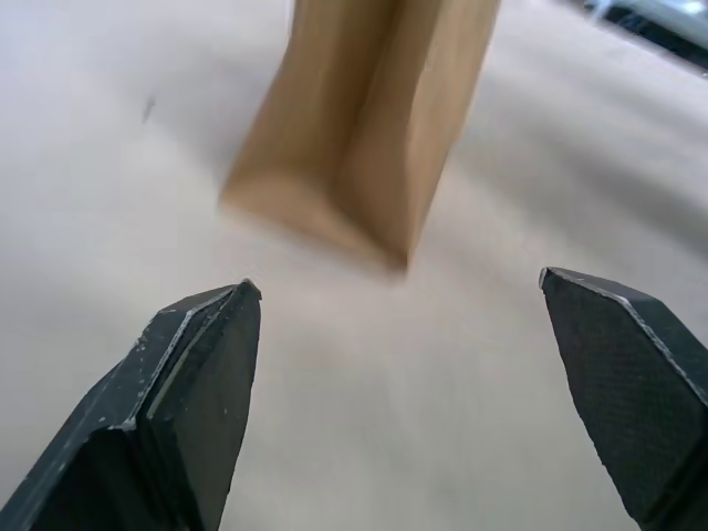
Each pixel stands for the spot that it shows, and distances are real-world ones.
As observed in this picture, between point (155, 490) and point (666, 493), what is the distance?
7.2cm

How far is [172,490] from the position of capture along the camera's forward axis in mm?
60

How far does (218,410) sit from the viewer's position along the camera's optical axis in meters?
0.070

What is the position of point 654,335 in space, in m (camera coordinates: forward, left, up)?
(0.065, -0.046, -0.010)

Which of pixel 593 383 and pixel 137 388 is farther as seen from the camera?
pixel 593 383

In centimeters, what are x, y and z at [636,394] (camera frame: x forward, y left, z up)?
(6.8, -4.5, -2.0)

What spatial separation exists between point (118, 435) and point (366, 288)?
0.493 feet

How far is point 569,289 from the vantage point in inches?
3.56

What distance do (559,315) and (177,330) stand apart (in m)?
0.077

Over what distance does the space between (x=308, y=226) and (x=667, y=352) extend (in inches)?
6.47

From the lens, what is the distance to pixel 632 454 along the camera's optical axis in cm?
6.9

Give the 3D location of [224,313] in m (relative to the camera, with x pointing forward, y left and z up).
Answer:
(0.077, 0.023, -0.008)

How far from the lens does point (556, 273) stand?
9.7 cm

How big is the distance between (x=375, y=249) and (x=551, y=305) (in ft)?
0.398

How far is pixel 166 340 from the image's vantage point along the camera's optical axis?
0.218 feet

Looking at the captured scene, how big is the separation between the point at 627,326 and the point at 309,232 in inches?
6.20

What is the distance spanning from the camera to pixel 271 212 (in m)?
0.210

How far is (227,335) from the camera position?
0.248 feet

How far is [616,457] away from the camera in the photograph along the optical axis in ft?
0.240
